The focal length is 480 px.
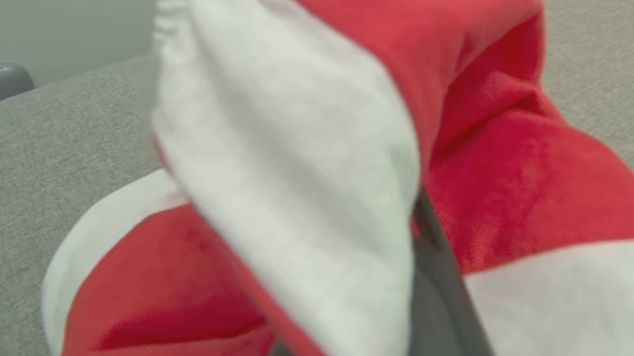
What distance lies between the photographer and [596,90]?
0.25 m

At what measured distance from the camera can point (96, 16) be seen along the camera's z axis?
0.54 m

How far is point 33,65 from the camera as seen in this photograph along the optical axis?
0.54 m

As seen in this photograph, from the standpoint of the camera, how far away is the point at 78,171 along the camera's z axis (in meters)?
0.24

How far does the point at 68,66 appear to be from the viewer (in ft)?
1.83

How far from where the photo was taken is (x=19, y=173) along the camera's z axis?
245 mm
